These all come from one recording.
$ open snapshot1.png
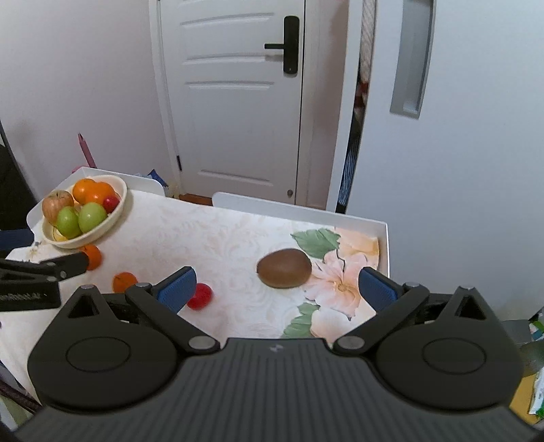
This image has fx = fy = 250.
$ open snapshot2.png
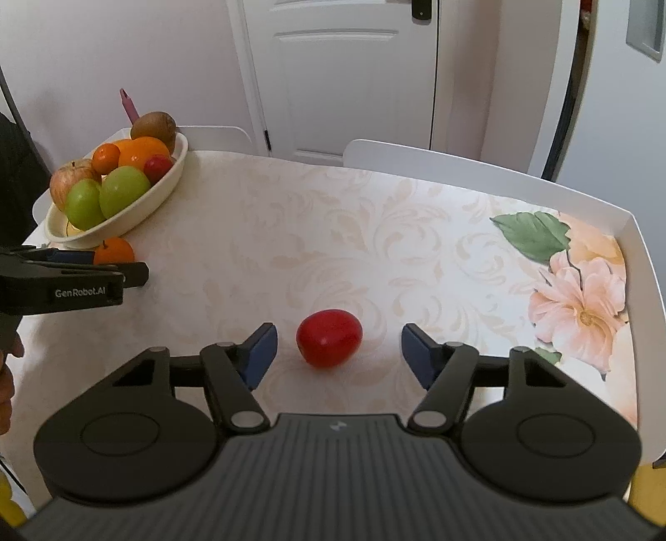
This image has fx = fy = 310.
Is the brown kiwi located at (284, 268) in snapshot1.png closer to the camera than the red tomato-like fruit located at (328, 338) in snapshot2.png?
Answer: No.
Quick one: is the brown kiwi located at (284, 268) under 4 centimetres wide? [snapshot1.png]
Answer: No.
